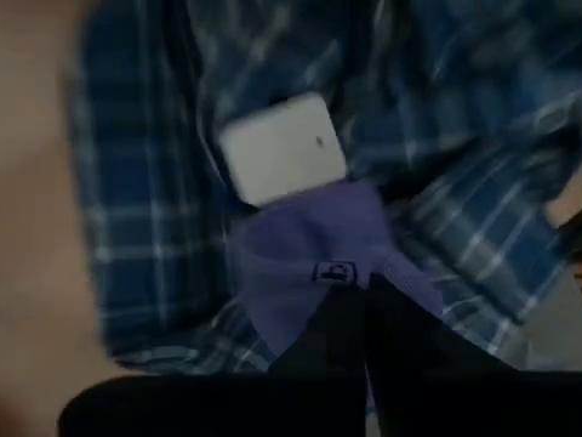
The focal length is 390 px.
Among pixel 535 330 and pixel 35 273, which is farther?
pixel 535 330

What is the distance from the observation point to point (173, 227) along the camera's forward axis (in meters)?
0.195

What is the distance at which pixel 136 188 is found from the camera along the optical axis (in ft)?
0.628

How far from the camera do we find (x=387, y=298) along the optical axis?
0.084 meters

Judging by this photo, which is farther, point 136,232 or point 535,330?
point 535,330

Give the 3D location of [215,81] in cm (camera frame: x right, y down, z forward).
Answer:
(-3.4, -6.1, 18.1)

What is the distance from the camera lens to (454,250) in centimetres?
18.1

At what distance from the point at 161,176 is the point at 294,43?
0.087 metres

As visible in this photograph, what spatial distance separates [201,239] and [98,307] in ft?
0.190

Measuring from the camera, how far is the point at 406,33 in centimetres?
16.9

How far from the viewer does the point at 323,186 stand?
0.163 m

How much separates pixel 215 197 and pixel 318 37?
8.9cm

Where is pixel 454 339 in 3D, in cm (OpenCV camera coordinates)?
(2.8, 2.1, 6.5)

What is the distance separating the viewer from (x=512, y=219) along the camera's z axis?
0.192 meters

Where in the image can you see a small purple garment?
(315, 260)

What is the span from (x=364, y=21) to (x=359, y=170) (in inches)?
2.67

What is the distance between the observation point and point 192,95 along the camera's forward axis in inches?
7.32

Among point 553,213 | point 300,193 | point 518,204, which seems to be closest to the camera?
point 300,193
